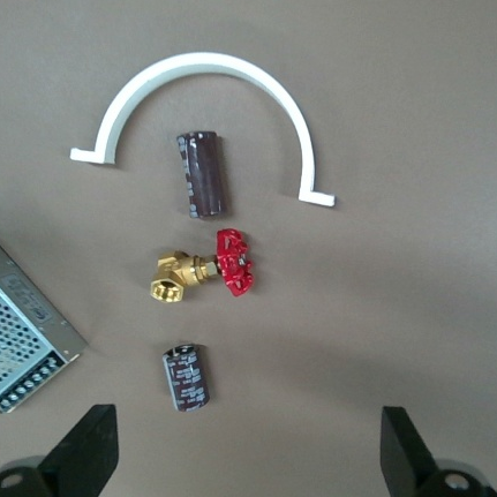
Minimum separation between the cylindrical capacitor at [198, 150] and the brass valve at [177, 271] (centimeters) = 1.2
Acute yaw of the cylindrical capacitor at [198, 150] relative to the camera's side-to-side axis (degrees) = 82
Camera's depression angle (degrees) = 80
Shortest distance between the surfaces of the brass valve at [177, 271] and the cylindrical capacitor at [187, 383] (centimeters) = 4.2
